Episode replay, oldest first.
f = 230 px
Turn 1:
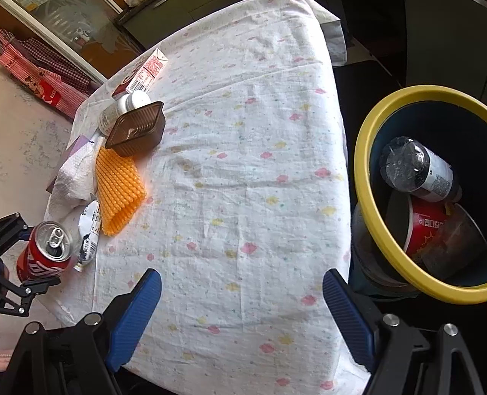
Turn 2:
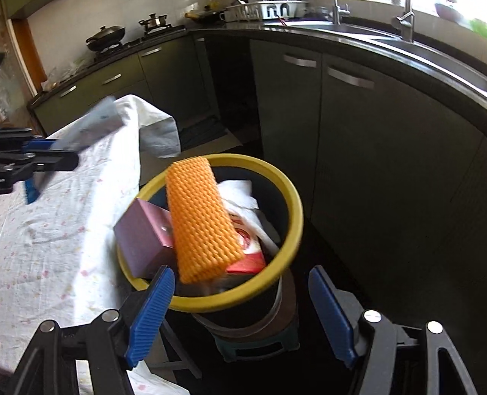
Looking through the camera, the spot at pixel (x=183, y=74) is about 1467 mm away.
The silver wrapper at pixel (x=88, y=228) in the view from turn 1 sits 222 mm from the camera.
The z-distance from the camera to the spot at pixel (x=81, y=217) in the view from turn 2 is 237 mm.
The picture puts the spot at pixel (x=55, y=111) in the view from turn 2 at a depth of 1167 mm.
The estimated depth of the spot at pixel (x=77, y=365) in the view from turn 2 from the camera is 124 mm.
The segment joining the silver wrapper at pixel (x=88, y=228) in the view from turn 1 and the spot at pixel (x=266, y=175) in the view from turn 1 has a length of 205 mm.
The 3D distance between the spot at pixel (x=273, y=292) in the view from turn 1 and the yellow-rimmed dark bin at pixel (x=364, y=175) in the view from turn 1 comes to 127 mm.
